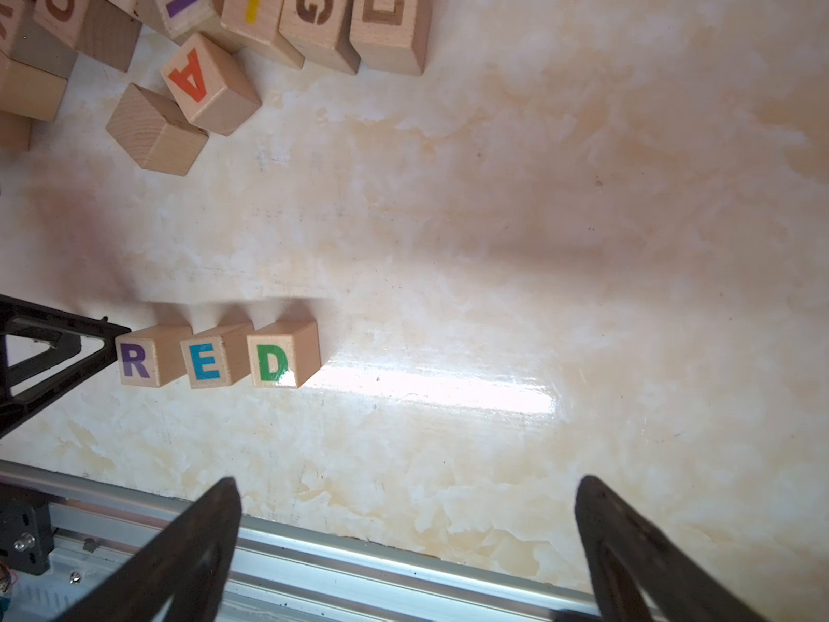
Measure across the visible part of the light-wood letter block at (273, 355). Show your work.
Actual size ≈ 3.9 cm
Endpoints: (249, 358), (319, 351)
Size in pixels = √((319 − 249)² + (358 − 351)²) = 70 px
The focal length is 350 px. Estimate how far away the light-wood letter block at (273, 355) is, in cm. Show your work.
Distance from the camera = focal length × actual size / size in pixels = 350 × 3.9 / 70 = 19.5 cm
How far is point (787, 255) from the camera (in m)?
0.165
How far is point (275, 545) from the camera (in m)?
0.254
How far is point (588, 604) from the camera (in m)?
0.214
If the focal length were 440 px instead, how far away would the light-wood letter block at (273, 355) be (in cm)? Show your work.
Distance from the camera = focal length × actual size / size in pixels = 440 × 3.9 / 70 = 24.5 cm
